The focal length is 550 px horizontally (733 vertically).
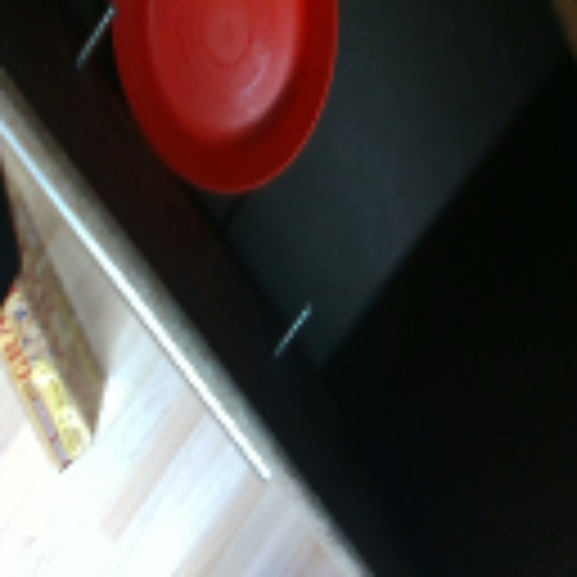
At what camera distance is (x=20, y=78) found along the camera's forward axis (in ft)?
0.543

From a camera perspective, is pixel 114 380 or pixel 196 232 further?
pixel 114 380

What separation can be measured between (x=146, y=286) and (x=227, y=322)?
58 mm

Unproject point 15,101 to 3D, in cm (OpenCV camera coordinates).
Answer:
(-7.6, -3.8, 15.5)

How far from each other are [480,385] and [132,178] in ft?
0.713

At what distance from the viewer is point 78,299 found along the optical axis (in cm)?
57.7

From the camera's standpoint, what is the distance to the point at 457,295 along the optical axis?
0.379 metres

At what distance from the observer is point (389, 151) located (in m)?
0.365

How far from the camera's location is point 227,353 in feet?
0.638

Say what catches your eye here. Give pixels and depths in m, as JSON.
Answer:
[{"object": "orange-red bowl", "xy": [227, 87], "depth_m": 0.328}]

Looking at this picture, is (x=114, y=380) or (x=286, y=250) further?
(x=114, y=380)

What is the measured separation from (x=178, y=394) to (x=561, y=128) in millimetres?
421

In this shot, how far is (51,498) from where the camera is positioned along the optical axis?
0.600 metres

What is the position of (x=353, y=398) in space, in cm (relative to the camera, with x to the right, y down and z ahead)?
(4.2, 5.5, 36.3)

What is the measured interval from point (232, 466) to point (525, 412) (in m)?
0.401

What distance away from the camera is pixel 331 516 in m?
0.194

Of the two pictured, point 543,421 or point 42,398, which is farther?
point 42,398

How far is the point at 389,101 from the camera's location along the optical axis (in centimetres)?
36.0
